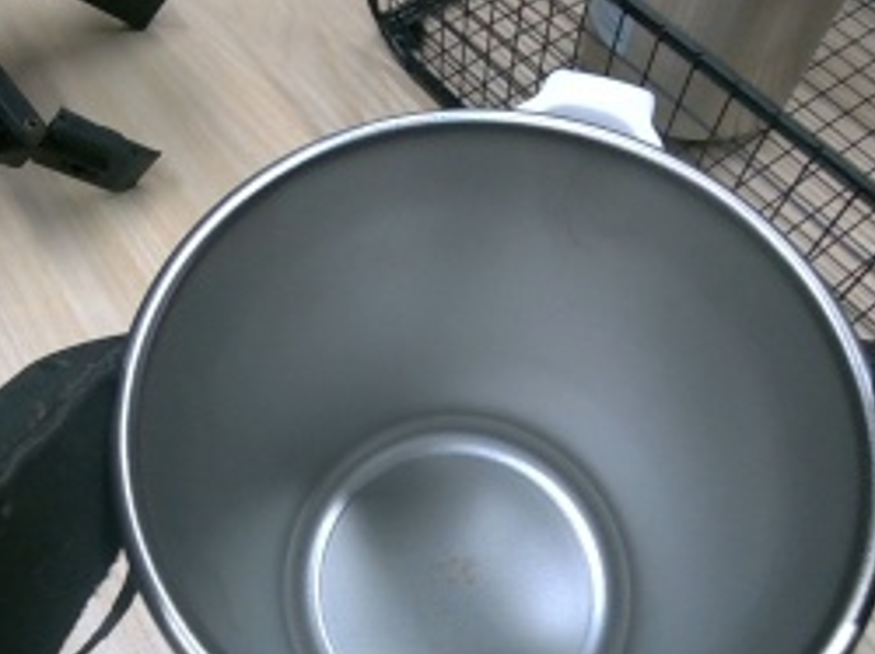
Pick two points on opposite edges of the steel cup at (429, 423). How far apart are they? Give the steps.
True size ≈ 8.1 cm
Opposite edges: (120, 423), (873, 423)
Apparent size = 873 - 120 = 753 px
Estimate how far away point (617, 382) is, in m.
0.107
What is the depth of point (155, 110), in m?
0.325
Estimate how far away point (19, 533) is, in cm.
6.4
